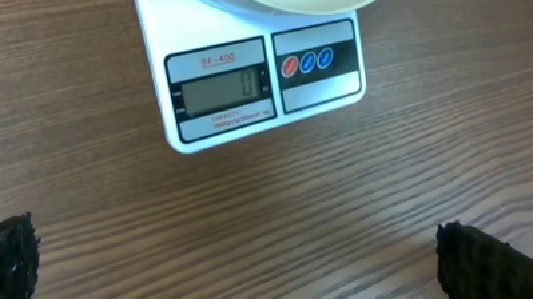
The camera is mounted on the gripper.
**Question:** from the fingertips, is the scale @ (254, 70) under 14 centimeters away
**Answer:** nope

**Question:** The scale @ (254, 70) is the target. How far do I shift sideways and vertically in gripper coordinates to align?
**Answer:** 0.4 centimeters right, 3.8 centimeters down

